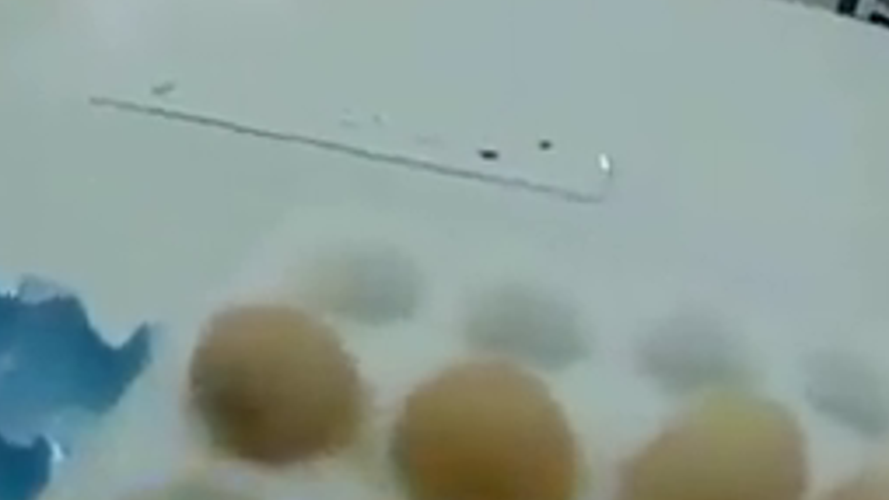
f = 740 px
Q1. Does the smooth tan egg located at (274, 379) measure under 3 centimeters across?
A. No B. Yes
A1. A. No

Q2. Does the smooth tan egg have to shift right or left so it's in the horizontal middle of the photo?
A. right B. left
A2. A. right

